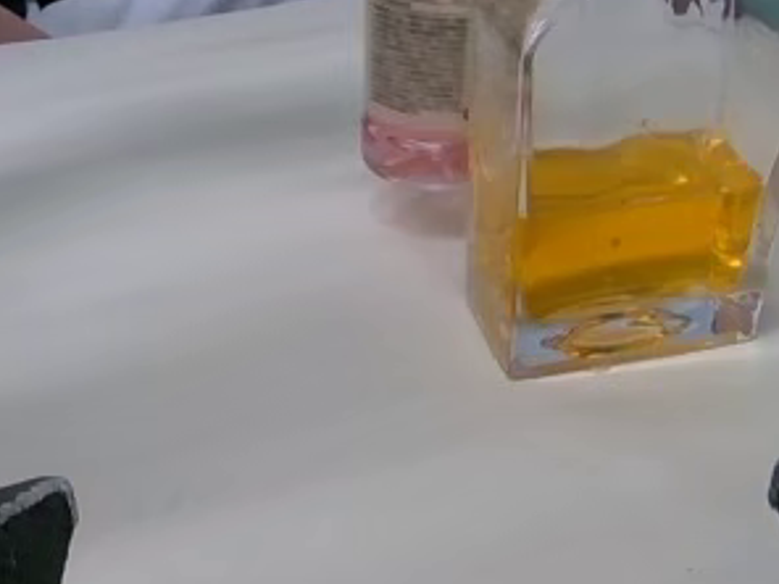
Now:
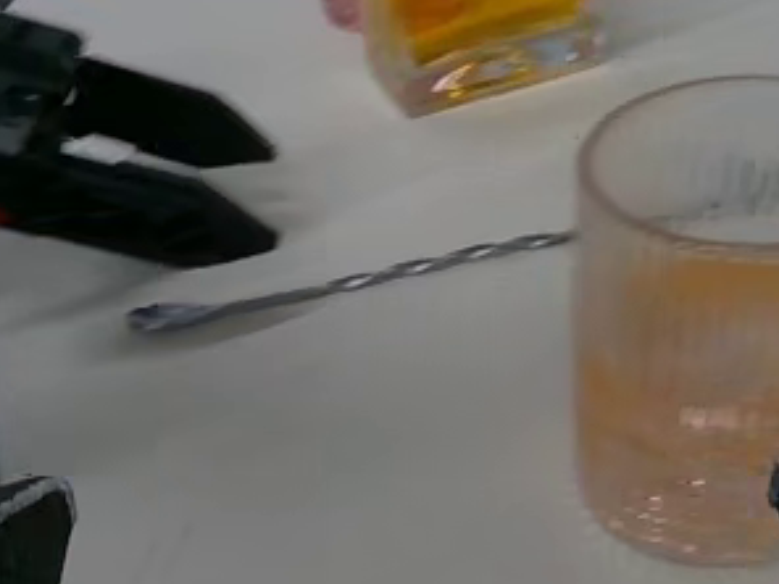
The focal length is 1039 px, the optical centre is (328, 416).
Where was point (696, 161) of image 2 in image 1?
out of view
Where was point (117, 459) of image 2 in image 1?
out of view
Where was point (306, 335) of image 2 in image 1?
out of view
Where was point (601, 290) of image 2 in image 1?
out of view
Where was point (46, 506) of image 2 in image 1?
on the gripper
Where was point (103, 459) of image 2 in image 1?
out of view
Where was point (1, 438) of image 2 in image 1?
out of view
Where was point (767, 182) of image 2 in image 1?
out of view
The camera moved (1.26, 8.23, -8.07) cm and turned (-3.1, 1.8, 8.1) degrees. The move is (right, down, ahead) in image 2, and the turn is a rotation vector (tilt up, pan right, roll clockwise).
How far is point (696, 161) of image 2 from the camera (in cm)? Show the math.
Same point in image 1: out of view, so can't triangulate
Estimated depth ≈ 23.9 cm
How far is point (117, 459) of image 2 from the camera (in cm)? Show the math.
Same point in image 1: out of view, so can't triangulate
Estimated depth ≈ 30.6 cm
